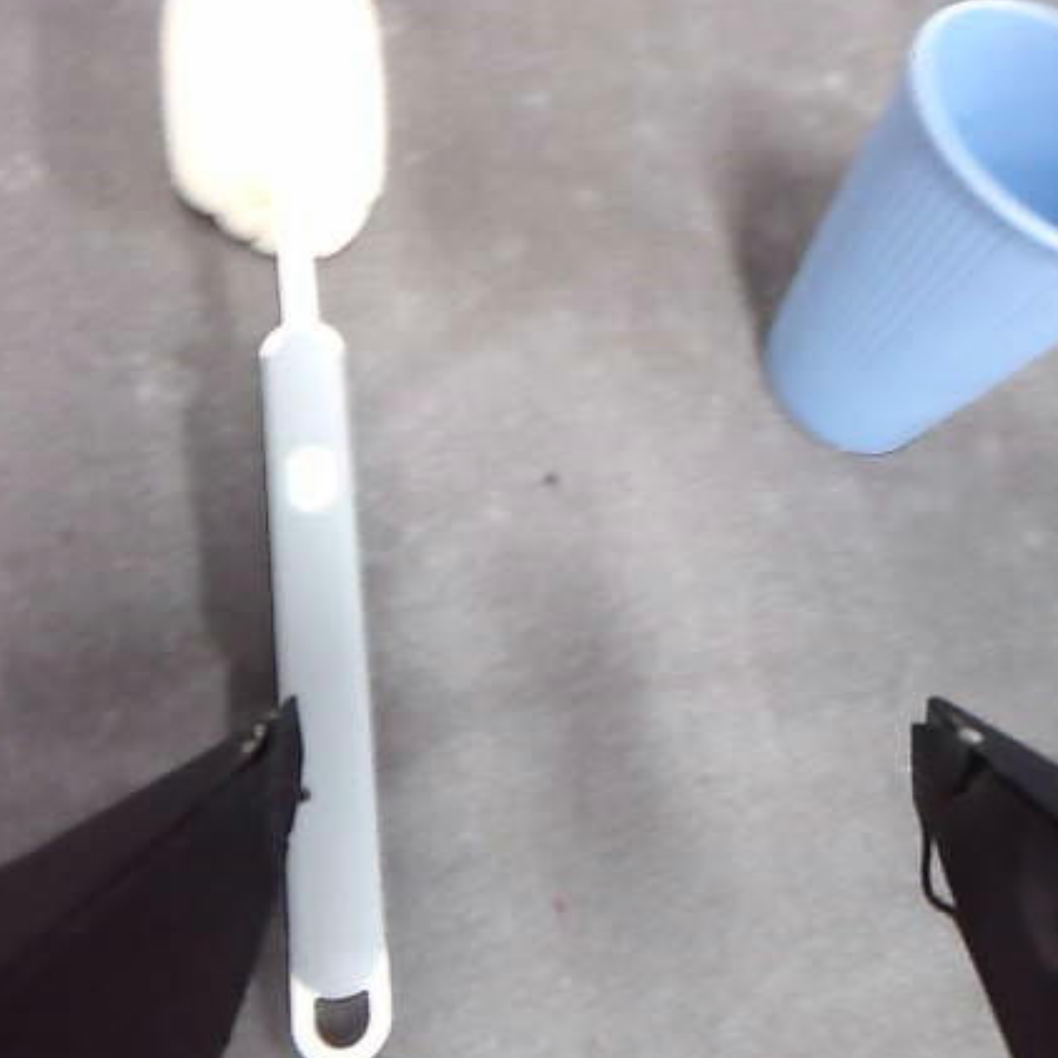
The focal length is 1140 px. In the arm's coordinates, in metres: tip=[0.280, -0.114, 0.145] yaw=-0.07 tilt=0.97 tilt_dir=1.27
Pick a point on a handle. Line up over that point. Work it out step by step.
Handle: pixel (332, 863)
Where the gripper would land: (414, 971)
Offset right in the picture ≈ -0.020 m
Offset up in the picture ≈ 0.017 m
Picture right, in the arm's axes = (cos(yaw), sin(yaw)) = (cos(-0.07), sin(-0.07)) = (0.998, -0.070)
Picture up, in the arm's axes = (-sin(yaw), cos(yaw)) = (0.070, 0.998)
Move = offset right × picture right + offset up × picture up = -0.020 × (0.998, -0.070) + 0.017 × (0.070, 0.998) = (-0.019, 0.018) m
Target = tip + move = (0.280, -0.114) + (-0.019, 0.018) = (0.261, -0.096) m
Length of the move = √((-0.019)² + 0.018²) = 0.026 m
Lined up already (within 0.02 m)? 0.026 ≥ 0.02, so no
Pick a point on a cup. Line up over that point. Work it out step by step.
Cup: pixel (1034, 174)
Where the gripper would land: (414, 971)
Offset right in the picture ≈ 0.137 m
Offset up in the picture ≈ 0.198 m
Picture right, in the arm's axes = (cos(yaw), sin(yaw)) = (cos(-0.07), sin(-0.07)) = (0.998, -0.070)
Picture up, in the arm's axes = (-sin(yaw), cos(yaw)) = (0.070, 0.998)
Move = offset right × picture right + offset up × picture up = 0.137 × (0.998, -0.070) + 0.198 × (0.070, 0.998) = (0.151, 0.188) m
Target = tip + move = (0.280, -0.114) + (0.151, 0.188) = (0.431, 0.074) m
Length of the move = √(0.151² + 0.188²) = 0.241 m
Lined up already (within 0.02 m)? 0.241 ≥ 0.02, so no
